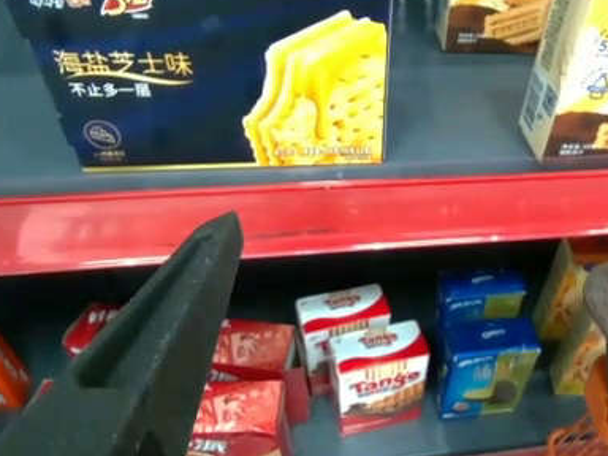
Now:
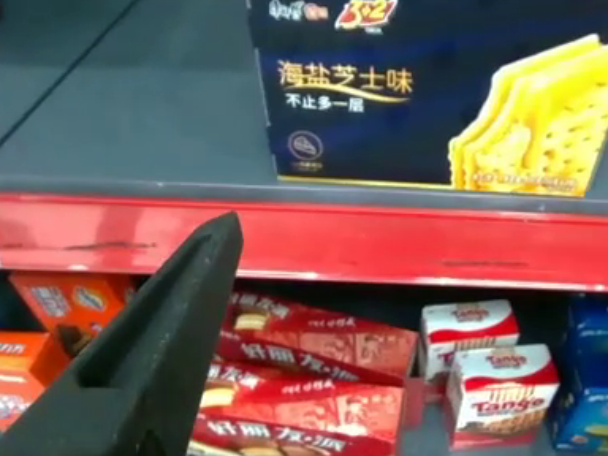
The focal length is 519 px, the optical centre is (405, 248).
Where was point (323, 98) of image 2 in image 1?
[108, 86]
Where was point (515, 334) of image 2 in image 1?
[387, 315]
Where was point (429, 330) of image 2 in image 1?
[303, 321]
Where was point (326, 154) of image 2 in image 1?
[126, 141]
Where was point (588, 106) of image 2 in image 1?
[359, 77]
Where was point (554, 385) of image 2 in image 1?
[425, 356]
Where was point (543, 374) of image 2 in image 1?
[414, 347]
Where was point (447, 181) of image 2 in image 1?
[250, 158]
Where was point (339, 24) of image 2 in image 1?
[105, 11]
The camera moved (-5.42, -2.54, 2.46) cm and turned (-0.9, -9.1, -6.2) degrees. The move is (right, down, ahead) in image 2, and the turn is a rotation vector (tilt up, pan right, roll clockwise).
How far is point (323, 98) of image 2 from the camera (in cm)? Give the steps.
Match in image 1: (108, 86)
Lens distortion: small
Without the rotation = (108, 86) rotated by (0.9, 9.1, 6.2) degrees = (226, 64)
Shift in x = 226 - 323 = -97 px
Pixels from centre = 226 - 405 = -179 px
Depth = (focal length * move right - pixels from centre * move ahead) / shift = (519 * (-5.42) - (-179) * 2.46) / (-97) = (-2812.98 - (-440.34)) / (-97) = -2372.64 / (-97) = 24.5 cm
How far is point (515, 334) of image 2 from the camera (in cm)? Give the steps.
Match in image 1: (387, 315)
Lens distortion: small
Without the rotation = (387, 315) rotated by (0.9, 9.1, 6.2) degrees = (463, 309)
Shift in x = 463 - 515 = -52 px
Pixels from centre = 463 - 405 = 58 px
Depth = (focal length * move right - pixels from centre * move ahead) / shift = (519 * (-5.42) - 58 * 2.46) / (-52) = (-2812.98 - 142.68) / (-52) = -2955.66 / (-52) = 56.8 cm
